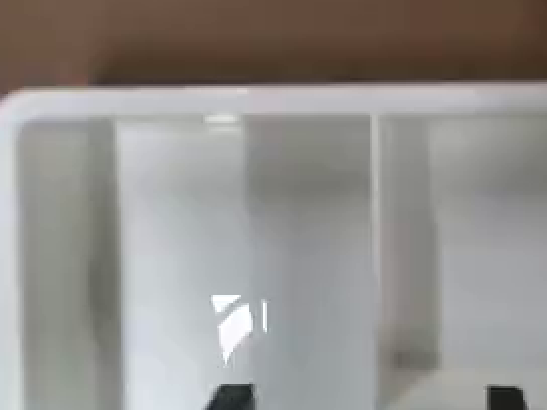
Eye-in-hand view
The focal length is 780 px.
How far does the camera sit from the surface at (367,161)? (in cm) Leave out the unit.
20.2
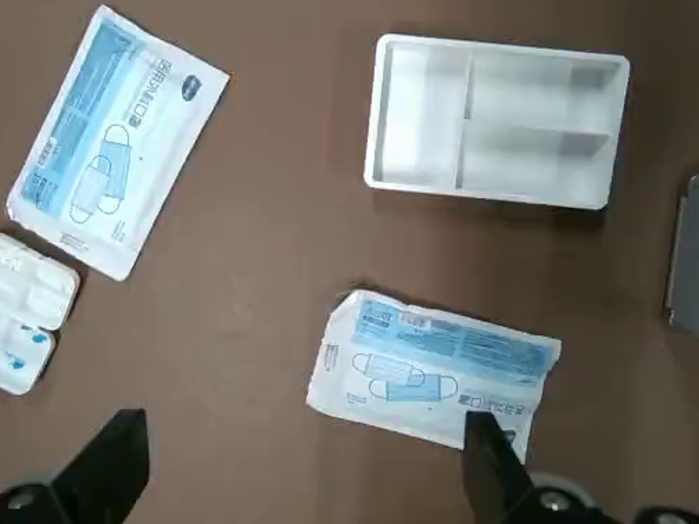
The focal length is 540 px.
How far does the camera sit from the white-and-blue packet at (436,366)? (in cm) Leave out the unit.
57.0
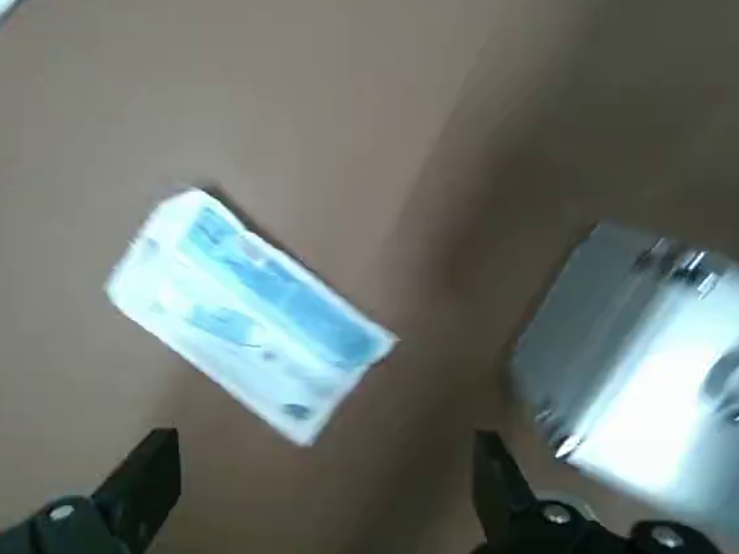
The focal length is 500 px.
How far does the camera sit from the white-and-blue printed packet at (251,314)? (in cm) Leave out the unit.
46.1
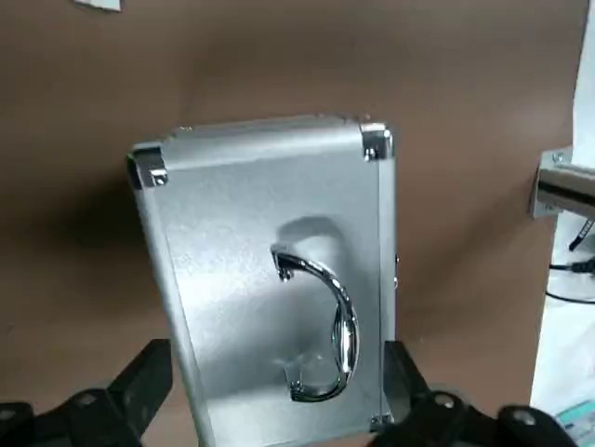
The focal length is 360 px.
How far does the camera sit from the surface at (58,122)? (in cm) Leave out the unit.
31.9
